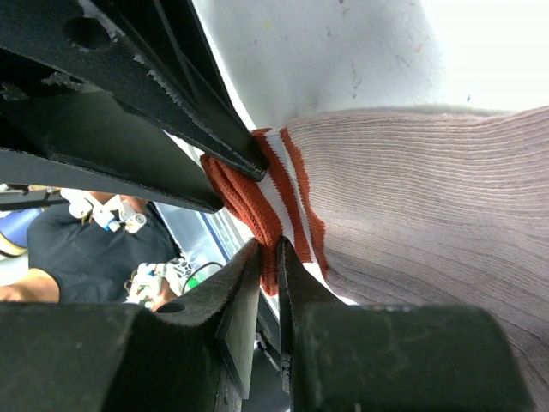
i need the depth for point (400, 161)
0.091 meters

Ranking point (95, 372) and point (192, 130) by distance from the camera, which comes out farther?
point (192, 130)

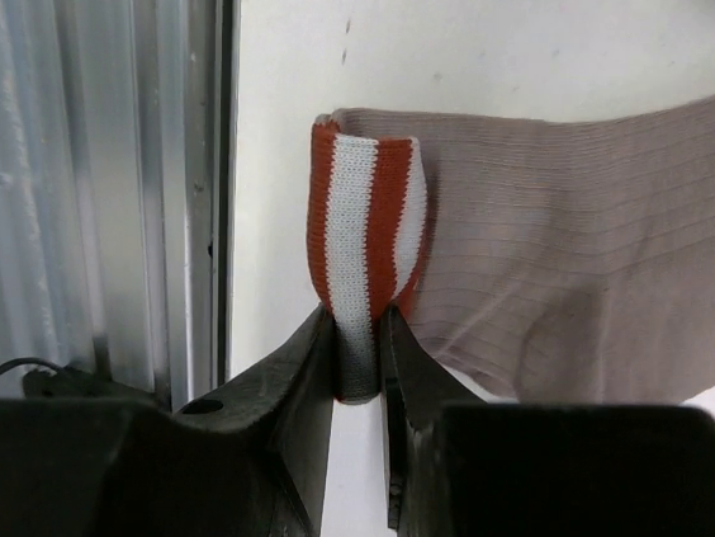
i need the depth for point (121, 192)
0.181 meters

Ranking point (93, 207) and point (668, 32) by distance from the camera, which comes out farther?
point (93, 207)

